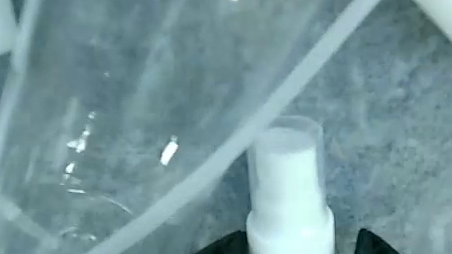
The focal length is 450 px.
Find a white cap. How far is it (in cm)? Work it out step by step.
Location: (291, 220)
Endpoints: (252, 209), (327, 206)
Size in pixels = √((327 - 252)² + (209 - 206)²) = 75 px
Physical size ≈ 1.9 cm
Depth = focal length · physical size / size in pixels = 450 · 1.9 / 75 = 11.4 cm
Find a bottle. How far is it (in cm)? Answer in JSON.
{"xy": [160, 28], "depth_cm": 10.0}
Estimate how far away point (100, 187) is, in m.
0.123
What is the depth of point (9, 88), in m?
0.108
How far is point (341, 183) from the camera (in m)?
0.121
